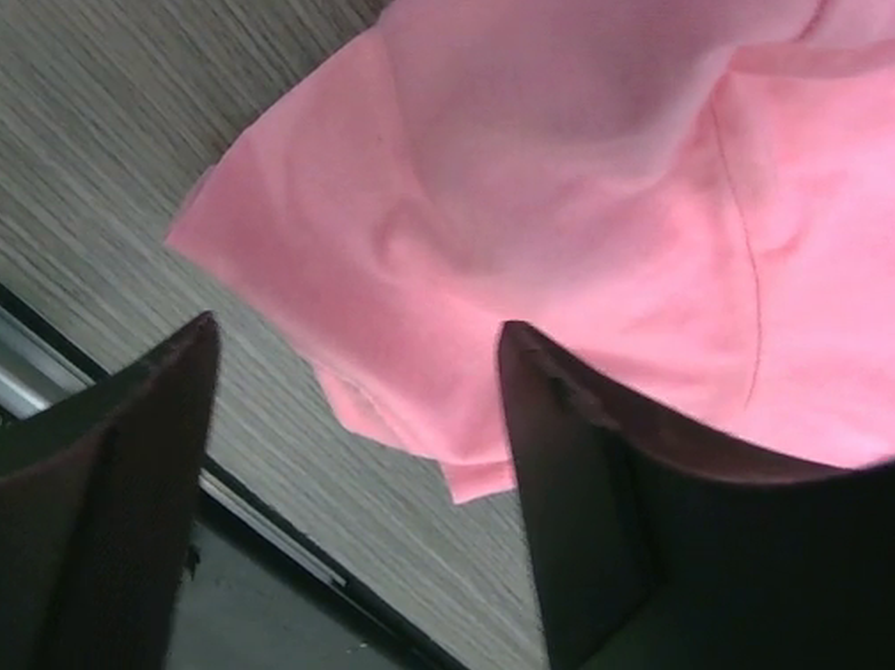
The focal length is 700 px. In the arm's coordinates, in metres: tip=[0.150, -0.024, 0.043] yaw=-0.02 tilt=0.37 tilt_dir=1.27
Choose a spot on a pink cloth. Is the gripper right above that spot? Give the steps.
Pink cloth: at (608, 199)
Spot straight below the gripper: (352, 270)
Error right in the picture ≈ 0.056 m
Error up in the picture ≈ 0.024 m
Picture right, in the arm's axes = (cos(yaw), sin(yaw)) = (cos(-0.02), sin(-0.02)) = (1.000, -0.020)
Picture up, in the arm's axes = (-sin(yaw), cos(yaw)) = (0.020, 1.000)
Move = error right * picture right + error up * picture up = 0.056 * (1.000, -0.020) + 0.024 * (0.020, 1.000) = (0.056, 0.023) m
Goal = tip + move = (0.150, -0.024) + (0.056, 0.023) = (0.206, -0.001) m
Length of the move = sqrt(0.056^2 + 0.023^2) = 0.061 m
Lined up (within 0.02 m)? 0.061 >= 0.02, so no
